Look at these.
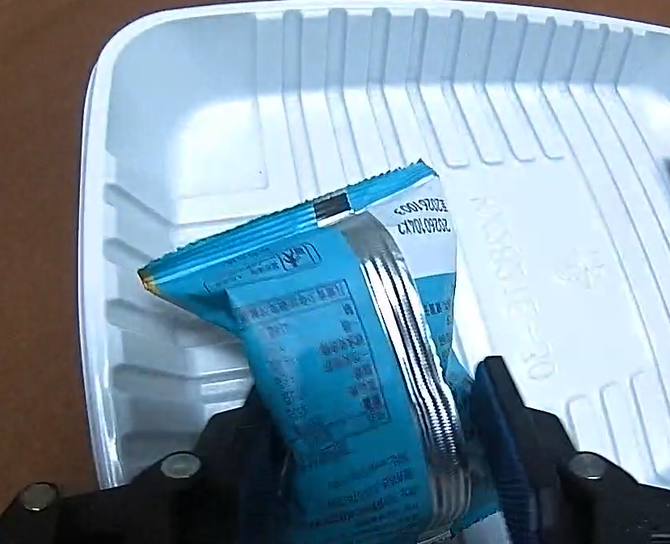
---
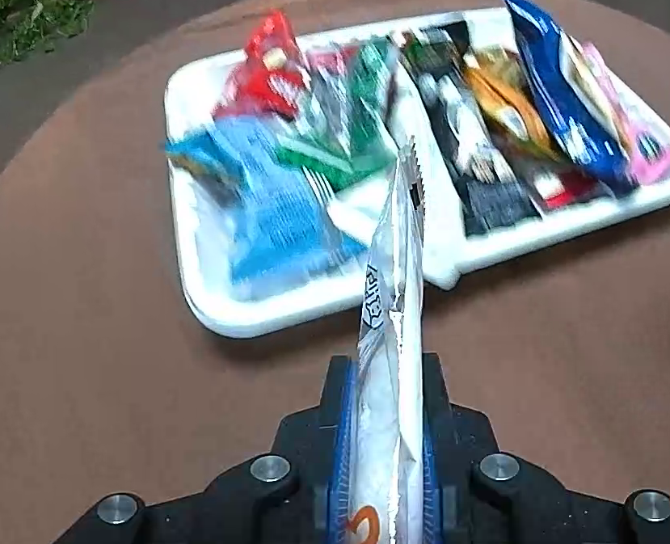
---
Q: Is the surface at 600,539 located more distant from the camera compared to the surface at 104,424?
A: no
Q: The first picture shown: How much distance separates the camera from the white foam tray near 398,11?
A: approx. 182 mm
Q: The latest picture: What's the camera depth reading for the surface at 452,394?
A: approx. 193 mm
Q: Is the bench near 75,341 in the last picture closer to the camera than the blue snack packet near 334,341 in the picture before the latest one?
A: no
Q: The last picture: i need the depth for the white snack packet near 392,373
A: approx. 99 mm
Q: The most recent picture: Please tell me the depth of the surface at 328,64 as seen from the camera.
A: approx. 250 mm
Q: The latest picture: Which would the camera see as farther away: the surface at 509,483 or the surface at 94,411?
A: the surface at 94,411
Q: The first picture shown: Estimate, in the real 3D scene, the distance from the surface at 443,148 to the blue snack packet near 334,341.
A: approx. 127 mm
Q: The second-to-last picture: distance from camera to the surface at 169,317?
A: approx. 157 mm
